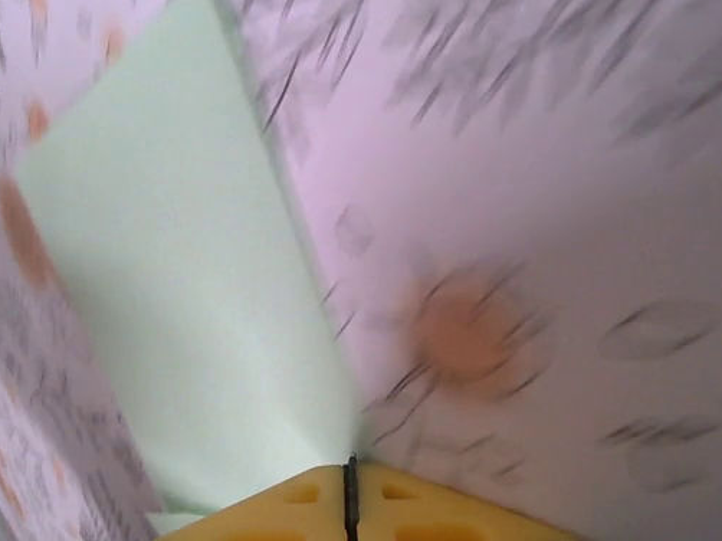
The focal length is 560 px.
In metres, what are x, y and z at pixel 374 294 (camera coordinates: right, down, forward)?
(0.002, 0.003, 0.079)

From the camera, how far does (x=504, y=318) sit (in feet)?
0.215

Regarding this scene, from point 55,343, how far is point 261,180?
154 millimetres

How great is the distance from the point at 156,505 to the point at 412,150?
0.510 ft

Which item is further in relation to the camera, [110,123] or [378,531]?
[110,123]

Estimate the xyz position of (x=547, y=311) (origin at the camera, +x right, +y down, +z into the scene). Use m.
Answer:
(0.020, 0.004, 0.062)

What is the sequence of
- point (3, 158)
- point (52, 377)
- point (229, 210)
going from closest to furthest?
1. point (229, 210)
2. point (3, 158)
3. point (52, 377)

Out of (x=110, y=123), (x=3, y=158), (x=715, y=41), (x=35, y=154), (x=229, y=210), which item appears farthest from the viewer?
(x=3, y=158)

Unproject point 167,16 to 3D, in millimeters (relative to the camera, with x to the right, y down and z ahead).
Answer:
(-33, -44, 95)

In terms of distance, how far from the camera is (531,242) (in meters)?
0.061

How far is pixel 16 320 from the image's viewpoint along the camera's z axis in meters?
0.236

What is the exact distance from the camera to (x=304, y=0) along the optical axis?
0.240 ft

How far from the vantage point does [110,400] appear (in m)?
0.176

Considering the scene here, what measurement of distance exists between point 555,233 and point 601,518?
0.109ft

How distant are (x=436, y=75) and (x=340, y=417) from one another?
0.056 metres

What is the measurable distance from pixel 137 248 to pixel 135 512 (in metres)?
0.112

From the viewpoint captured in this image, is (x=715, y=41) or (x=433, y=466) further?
(x=433, y=466)

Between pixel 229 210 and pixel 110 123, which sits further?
pixel 110 123

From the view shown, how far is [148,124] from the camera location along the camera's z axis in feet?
0.361

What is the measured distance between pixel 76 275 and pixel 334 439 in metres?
0.109

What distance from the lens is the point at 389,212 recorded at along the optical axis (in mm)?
73

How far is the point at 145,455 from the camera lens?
0.167 metres

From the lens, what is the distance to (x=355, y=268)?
0.080 m
